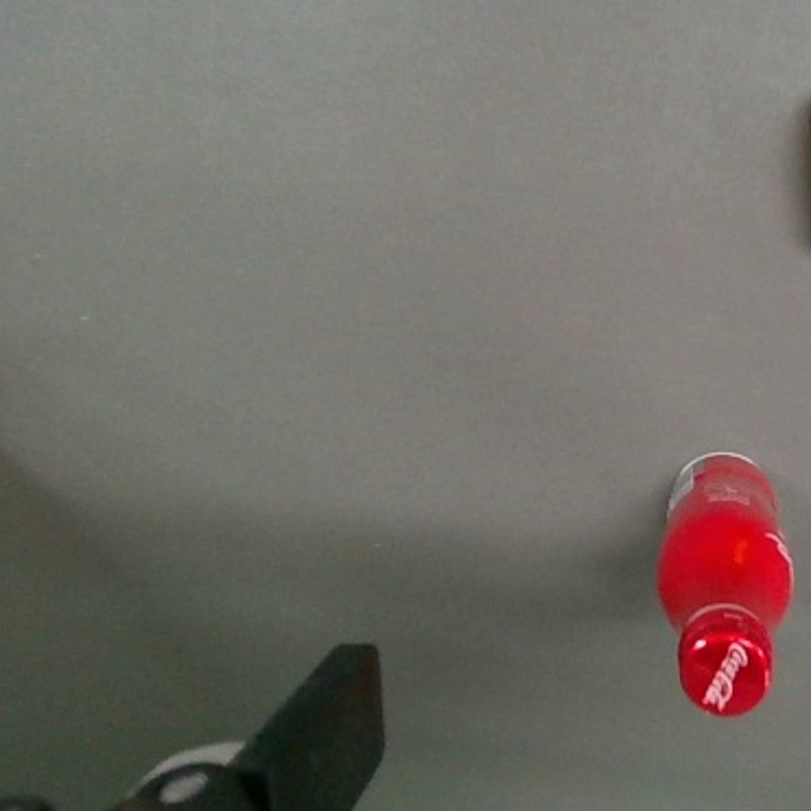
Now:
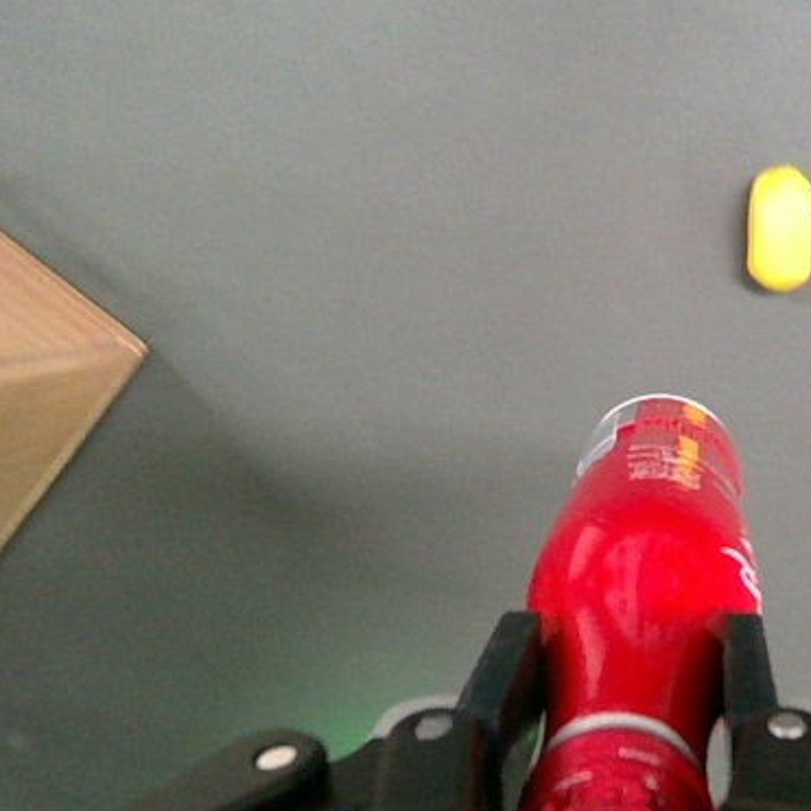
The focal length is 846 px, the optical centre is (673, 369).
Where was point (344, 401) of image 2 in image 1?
[250, 476]
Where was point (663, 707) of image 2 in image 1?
moved
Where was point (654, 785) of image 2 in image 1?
moved
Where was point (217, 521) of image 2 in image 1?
[87, 667]
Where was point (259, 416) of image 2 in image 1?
[132, 509]
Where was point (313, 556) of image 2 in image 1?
[227, 706]
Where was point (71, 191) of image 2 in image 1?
out of view
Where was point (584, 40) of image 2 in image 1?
out of view
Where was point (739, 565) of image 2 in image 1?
moved
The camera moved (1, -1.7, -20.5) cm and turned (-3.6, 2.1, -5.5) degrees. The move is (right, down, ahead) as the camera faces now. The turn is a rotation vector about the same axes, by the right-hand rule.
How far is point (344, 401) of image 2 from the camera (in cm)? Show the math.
Same point in image 1: (250, 476)
Lens distortion: small
Corrected for the turn = (250, 476) rotated by (3.6, -2.1, 5.5) degrees = (207, 381)
Parallax in x = 207 - 344 = -137 px
Pixels from centre = 207 - 673 = -466 px
Depth = (focal length * move right - pixels from centre * move ahead) / parallax = (846 * 1 - (-466) * (-20.5)) / (-137) = (846 - 9553) / (-137) = -8707 / (-137) = 63.6 cm
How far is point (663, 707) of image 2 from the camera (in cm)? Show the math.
Same point in image 1: it moved, so can't triangulate
Depth ~ 13.3 cm
